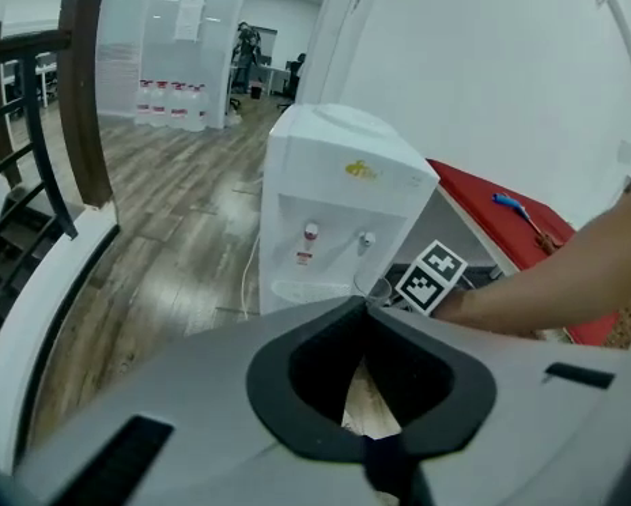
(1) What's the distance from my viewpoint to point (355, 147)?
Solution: 26.8 centimeters
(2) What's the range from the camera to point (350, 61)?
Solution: 46.7 centimeters
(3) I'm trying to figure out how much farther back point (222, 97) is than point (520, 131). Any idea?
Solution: 154.1 centimeters
